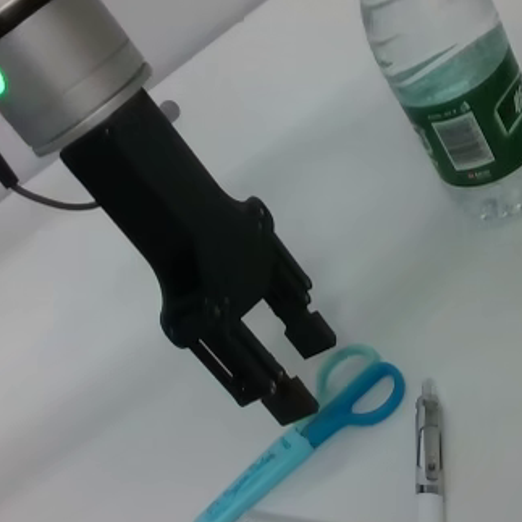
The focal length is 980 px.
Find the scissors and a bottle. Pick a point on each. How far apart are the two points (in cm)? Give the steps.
Scissors: at (312, 432), depth ≈ 46.0 cm
Bottle: at (438, 44), depth ≈ 44.2 cm
Gap across the image ≈ 18.7 cm
Depth gap = 46.0 - 44.2 = 1.8 cm
Straight-line distance = sqrt(gap across the image^2 + depth gap^2) = sqrt(18.7^2 + 1.8^2) = 18.8 cm
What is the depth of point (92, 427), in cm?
55.6
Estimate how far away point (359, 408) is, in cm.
46.7
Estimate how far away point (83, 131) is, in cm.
36.0
